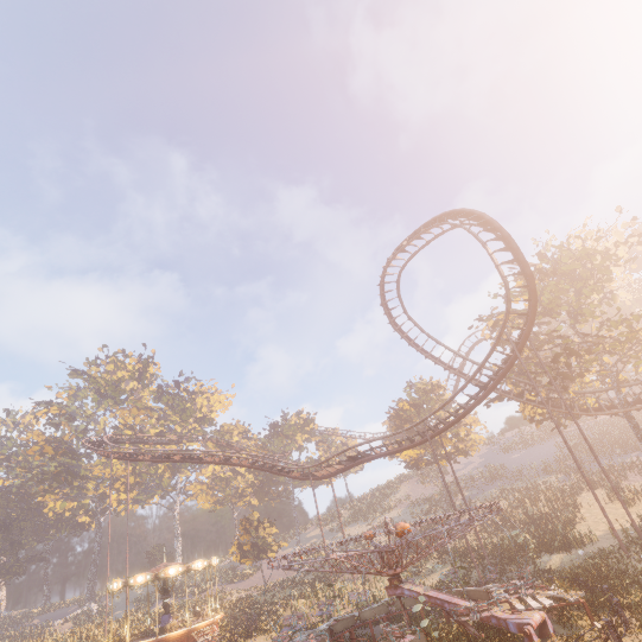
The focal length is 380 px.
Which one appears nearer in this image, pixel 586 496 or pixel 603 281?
pixel 603 281

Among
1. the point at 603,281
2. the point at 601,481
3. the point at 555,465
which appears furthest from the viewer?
the point at 555,465

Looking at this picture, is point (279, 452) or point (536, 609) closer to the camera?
point (536, 609)

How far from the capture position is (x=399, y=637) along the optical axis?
10.5m

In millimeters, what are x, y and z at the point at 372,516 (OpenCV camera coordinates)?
(7759, 30631, 58545)

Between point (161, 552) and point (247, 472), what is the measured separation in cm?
1756

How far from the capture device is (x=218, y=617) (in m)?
26.5

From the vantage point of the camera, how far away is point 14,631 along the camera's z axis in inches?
1922

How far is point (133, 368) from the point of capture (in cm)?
6792

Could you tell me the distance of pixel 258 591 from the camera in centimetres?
3907

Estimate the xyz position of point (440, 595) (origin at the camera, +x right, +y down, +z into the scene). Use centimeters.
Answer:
(444, 1028, 1406)

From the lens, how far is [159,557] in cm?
5818

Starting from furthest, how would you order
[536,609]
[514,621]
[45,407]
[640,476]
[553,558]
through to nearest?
[45,407]
[640,476]
[553,558]
[536,609]
[514,621]

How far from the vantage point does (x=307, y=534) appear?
64.7 metres

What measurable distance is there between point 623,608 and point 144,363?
7133cm

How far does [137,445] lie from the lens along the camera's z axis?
65.2m

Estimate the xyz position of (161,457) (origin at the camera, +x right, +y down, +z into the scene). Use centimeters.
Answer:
(-1529, 1311, 3540)

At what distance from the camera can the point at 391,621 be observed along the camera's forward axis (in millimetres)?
19200

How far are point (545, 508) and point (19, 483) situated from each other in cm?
7336

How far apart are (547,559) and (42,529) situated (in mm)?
77360

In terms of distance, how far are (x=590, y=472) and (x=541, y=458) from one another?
16821mm

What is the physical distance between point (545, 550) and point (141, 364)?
2589 inches

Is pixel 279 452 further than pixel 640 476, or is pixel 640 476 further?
pixel 279 452
